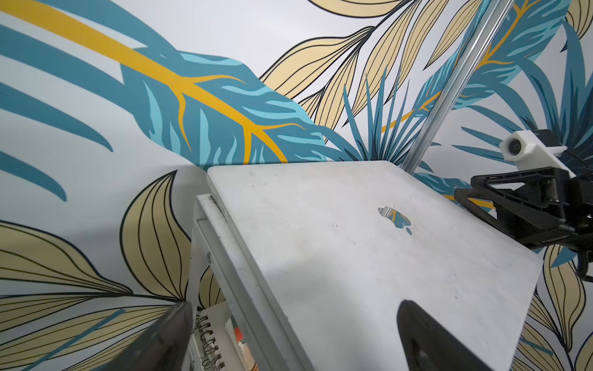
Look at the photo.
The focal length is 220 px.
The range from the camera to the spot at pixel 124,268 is 10.6 in.
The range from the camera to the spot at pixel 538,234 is 10.0 in.
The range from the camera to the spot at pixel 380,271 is 6.0 in.
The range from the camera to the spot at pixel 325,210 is 7.6 in.
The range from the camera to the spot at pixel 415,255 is 7.2 in.
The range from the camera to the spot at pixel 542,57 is 18.1 in.
